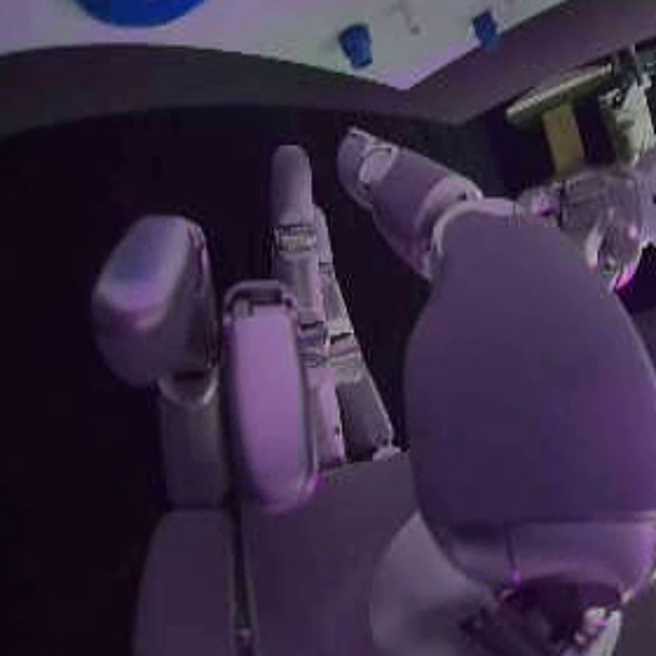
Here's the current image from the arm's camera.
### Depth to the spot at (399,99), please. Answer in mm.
363

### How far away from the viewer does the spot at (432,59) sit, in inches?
10.5

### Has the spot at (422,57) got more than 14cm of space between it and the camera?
Yes.

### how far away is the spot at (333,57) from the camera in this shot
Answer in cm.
21.5

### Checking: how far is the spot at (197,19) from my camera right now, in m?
0.127

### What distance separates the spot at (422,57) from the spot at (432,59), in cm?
2.0

